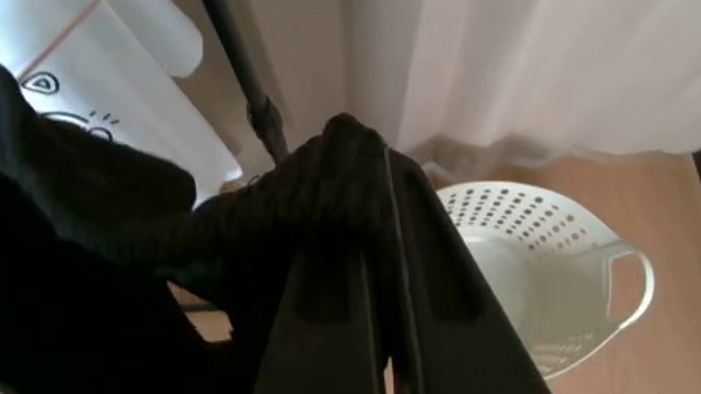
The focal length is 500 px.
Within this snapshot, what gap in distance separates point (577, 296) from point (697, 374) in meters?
0.409

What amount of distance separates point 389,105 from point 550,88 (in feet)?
1.045

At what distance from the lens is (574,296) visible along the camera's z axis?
3.415ft

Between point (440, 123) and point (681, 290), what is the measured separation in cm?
71.9

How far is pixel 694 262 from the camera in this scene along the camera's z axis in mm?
1249

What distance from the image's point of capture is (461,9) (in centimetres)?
76.8

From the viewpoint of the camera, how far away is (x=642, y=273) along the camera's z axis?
884mm

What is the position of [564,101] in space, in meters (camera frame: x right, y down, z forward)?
(0.447, -0.199, 1.051)

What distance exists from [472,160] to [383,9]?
63.9 centimetres

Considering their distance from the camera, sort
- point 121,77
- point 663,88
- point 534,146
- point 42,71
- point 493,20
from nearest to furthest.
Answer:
point 42,71 → point 121,77 → point 493,20 → point 663,88 → point 534,146

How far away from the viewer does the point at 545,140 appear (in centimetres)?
124.5

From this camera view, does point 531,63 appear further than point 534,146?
No

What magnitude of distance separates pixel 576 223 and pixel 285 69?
0.643 m

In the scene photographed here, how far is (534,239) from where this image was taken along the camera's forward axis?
3.797 feet

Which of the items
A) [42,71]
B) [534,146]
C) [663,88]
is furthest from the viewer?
[534,146]

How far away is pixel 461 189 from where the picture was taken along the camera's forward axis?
101.1 cm

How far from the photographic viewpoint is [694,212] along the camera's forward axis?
1.295 meters

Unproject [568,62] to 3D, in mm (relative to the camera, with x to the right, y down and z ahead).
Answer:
(394, -244, 905)

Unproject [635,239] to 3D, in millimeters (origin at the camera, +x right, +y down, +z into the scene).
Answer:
(721, 108, 1278)

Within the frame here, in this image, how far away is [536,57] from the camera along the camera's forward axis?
2.904 feet

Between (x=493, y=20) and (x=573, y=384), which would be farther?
(x=573, y=384)

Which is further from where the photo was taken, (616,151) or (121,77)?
(616,151)

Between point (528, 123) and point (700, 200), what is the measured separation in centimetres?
55.3
